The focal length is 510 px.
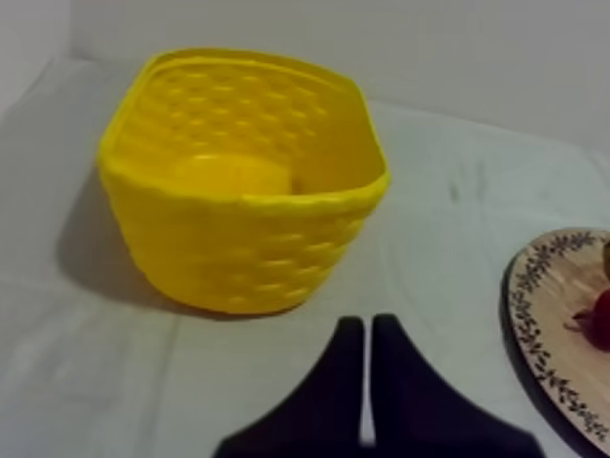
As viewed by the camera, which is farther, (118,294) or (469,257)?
(469,257)

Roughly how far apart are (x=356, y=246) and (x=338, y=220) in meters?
0.137

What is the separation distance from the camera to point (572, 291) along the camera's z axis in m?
0.434

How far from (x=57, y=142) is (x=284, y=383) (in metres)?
0.357

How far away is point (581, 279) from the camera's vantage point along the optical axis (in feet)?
1.473

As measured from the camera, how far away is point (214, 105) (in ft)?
1.567

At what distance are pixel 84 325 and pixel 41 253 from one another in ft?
0.287

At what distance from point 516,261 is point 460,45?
34.0cm

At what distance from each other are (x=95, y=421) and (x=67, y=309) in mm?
94

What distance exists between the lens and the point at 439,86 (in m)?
0.674

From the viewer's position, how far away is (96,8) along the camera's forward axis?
619mm

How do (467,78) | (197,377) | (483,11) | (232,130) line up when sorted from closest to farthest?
(197,377), (232,130), (483,11), (467,78)

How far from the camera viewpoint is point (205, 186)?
46.6 cm

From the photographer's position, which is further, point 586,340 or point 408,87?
point 408,87

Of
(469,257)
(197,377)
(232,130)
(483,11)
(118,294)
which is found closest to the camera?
(197,377)

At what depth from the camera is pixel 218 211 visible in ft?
0.916

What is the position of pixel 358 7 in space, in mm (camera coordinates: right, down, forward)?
(65, -288, 615)

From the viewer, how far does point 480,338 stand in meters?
0.378

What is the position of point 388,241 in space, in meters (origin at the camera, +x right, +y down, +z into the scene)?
(0.075, 0.011, 0.455)

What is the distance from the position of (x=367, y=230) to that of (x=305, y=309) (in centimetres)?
11.7

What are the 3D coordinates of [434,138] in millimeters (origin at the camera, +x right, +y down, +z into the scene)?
(164, -116, 629)

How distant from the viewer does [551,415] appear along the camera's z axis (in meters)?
0.325

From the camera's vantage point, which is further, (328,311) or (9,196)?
(9,196)
